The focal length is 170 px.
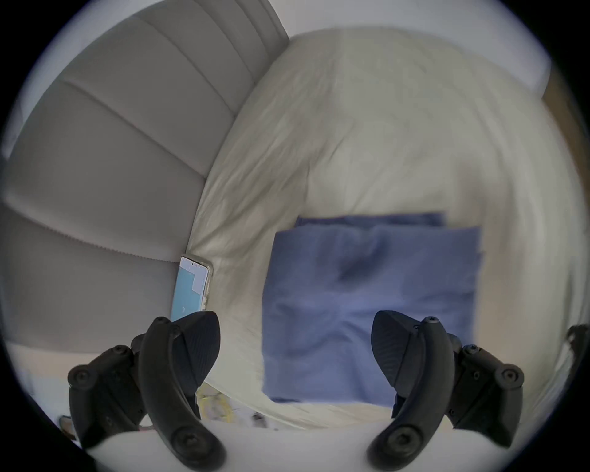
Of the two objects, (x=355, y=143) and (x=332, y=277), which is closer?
(x=332, y=277)

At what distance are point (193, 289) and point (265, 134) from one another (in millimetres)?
284

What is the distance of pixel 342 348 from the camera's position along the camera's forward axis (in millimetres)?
162

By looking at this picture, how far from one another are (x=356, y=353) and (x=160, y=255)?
302mm

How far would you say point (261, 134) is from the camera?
0.274 metres

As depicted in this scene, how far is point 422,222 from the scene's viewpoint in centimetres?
16.8

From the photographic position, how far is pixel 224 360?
0.202 m

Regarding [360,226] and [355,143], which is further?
[355,143]

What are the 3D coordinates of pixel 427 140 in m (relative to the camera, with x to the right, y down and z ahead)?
(0.193, -0.141, 0.180)

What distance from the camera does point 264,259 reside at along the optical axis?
0.714 feet

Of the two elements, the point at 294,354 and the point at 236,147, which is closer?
the point at 294,354

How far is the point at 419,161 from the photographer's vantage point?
18.1 centimetres

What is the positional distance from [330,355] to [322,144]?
274mm

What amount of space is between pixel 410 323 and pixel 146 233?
0.305m

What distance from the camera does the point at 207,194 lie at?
28.1cm

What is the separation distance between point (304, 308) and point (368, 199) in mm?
146

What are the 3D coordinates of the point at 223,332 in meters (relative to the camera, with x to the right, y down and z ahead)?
(-0.103, 0.136, 0.213)

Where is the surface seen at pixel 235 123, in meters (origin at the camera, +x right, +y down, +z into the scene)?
(-0.129, -0.245, 0.314)

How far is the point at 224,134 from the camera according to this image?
1.002 feet

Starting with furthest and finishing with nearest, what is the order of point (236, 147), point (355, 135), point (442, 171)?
point (236, 147), point (355, 135), point (442, 171)

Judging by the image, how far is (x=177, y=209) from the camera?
0.798 ft

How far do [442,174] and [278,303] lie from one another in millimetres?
270

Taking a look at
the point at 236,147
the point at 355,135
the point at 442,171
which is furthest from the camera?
the point at 236,147
